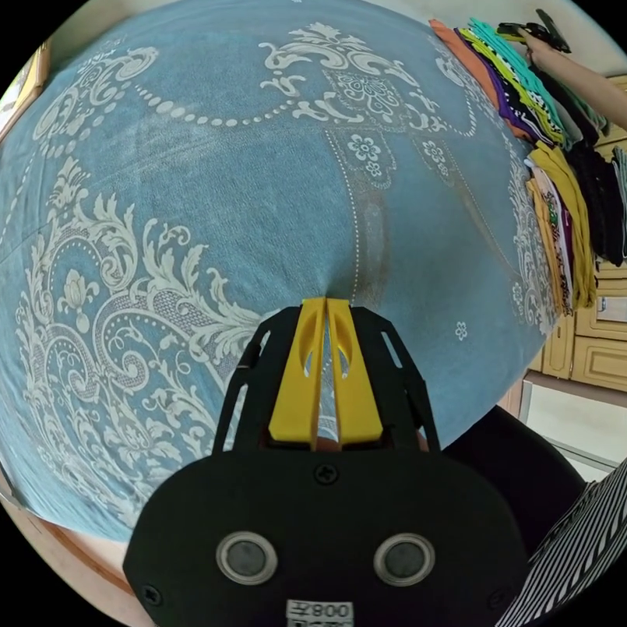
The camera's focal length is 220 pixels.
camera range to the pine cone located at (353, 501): can't see any pine cone
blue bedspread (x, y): (223, 185)
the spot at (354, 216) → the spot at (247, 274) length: 162 millimetres
